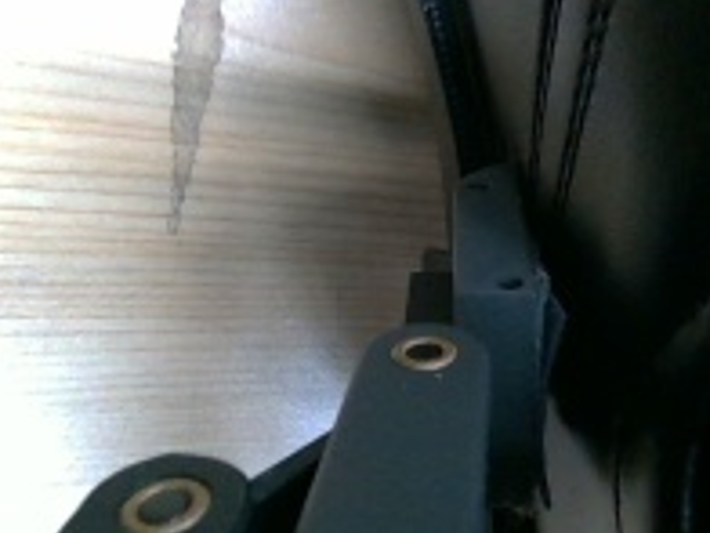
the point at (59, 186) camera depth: 15.9 cm
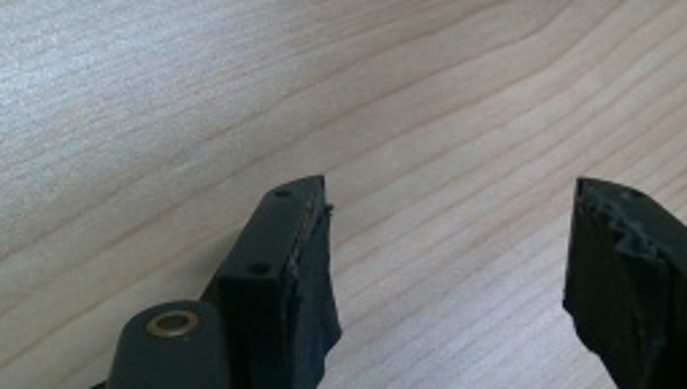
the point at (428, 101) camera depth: 13.3 cm
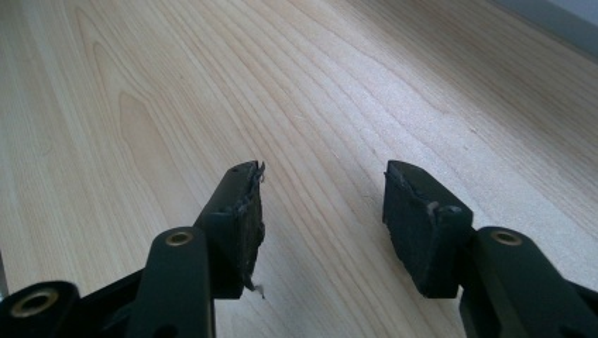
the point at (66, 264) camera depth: 17.9 cm
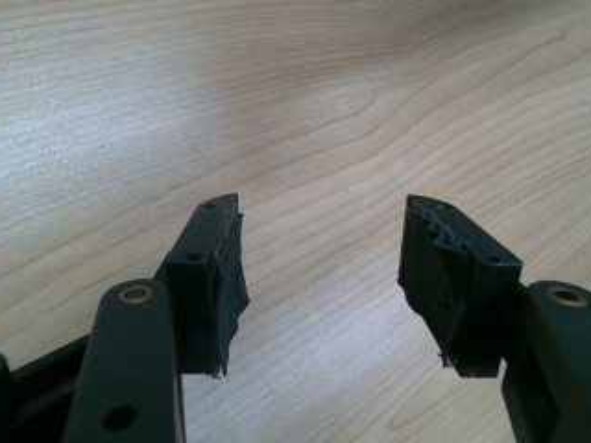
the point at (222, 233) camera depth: 8.7 cm
